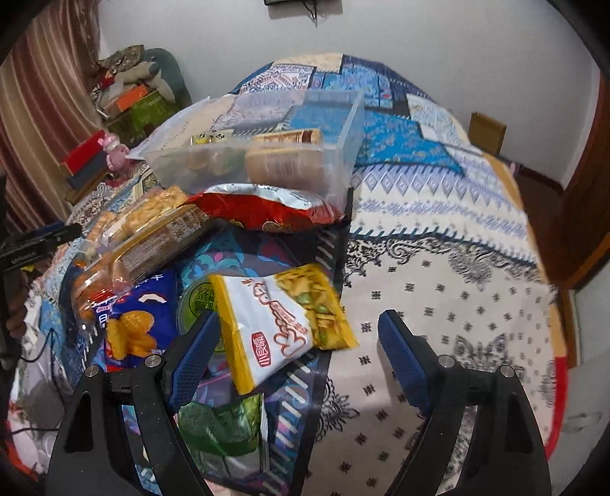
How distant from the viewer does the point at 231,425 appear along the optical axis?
0.304 feet

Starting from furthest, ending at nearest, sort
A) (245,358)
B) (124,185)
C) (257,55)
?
(257,55) → (124,185) → (245,358)

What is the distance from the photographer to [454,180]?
214mm

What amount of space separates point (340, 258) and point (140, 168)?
91.9 centimetres

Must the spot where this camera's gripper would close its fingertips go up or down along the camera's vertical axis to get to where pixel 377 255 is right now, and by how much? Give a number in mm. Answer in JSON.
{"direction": "up", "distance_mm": 35}

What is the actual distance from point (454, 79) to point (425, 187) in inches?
52.72

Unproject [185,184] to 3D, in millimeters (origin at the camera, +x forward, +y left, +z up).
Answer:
(258, 139, 84)

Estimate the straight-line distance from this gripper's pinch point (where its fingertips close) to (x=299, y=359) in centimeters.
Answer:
2.9

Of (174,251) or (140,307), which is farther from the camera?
(174,251)

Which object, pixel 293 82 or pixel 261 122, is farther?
pixel 293 82

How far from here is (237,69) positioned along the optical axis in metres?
1.149

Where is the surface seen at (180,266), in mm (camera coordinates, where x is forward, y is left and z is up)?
(196, 107, -12)

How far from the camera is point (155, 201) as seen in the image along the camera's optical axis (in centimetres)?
22.0

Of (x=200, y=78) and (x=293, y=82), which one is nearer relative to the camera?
(x=293, y=82)

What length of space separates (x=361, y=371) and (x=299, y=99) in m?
0.317

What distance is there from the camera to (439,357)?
0.069m

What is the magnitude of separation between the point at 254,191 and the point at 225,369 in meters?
0.118

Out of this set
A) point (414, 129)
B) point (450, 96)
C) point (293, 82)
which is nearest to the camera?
point (414, 129)

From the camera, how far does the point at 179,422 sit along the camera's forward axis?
9.4 cm

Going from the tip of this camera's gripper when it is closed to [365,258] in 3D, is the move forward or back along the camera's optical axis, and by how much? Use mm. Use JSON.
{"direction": "forward", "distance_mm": 48}

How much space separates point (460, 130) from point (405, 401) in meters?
0.542

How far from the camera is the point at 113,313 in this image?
0.373ft

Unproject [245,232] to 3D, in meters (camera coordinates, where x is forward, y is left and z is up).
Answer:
(0.209, 0.048, 0.019)

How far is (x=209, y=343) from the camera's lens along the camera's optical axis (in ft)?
0.307

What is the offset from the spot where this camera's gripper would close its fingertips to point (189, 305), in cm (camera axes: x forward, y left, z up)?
(1.1, 7.2, 0.2)

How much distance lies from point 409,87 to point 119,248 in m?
0.692

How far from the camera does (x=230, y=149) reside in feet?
0.630
